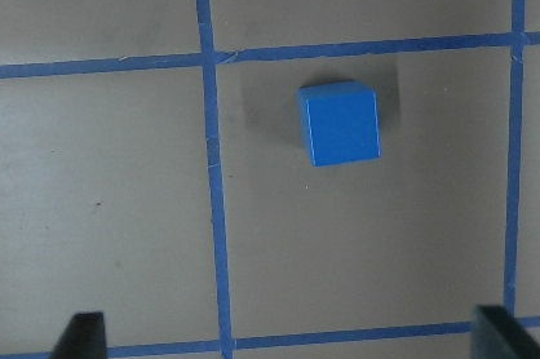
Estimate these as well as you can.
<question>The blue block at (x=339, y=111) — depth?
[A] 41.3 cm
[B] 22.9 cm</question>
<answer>[A]</answer>
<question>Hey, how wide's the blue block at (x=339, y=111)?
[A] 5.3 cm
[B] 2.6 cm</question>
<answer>[A]</answer>
